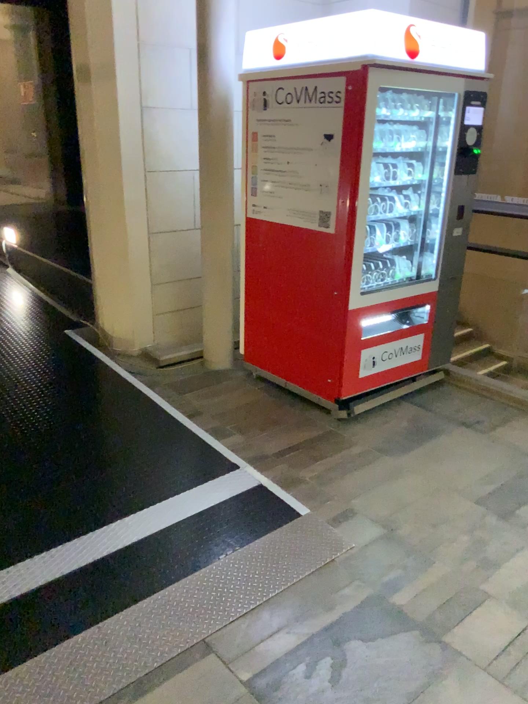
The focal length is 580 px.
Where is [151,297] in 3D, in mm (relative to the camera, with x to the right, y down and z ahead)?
(-797, -338, 4168)

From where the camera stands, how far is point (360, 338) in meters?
3.29

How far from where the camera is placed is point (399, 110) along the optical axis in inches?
165

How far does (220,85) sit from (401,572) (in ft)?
9.34

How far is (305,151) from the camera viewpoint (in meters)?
3.08

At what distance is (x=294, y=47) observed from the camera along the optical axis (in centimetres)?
300

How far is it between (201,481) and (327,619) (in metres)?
0.90

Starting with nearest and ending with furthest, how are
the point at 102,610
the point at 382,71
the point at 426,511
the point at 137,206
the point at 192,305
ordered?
the point at 102,610 < the point at 426,511 < the point at 382,71 < the point at 137,206 < the point at 192,305

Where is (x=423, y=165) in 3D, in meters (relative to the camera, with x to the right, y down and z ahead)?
(1.17, -1.31, 4.26)

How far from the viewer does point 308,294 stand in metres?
3.31

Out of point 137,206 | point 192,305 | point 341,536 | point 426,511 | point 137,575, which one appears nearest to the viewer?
point 137,575

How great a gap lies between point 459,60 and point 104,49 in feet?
6.76

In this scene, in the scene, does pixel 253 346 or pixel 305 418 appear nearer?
pixel 305 418

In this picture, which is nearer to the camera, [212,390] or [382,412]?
[382,412]

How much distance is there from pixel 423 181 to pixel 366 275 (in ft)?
4.53

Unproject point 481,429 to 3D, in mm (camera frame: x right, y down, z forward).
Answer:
(1224, 475, 3270)

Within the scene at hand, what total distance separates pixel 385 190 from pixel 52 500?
3170 millimetres

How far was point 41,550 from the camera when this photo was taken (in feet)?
7.15

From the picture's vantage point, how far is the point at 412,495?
2.64 m

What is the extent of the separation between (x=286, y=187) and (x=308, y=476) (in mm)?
1574

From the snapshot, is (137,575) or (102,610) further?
(137,575)

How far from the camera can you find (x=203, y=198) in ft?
12.6

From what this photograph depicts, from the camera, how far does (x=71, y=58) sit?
11.9 ft
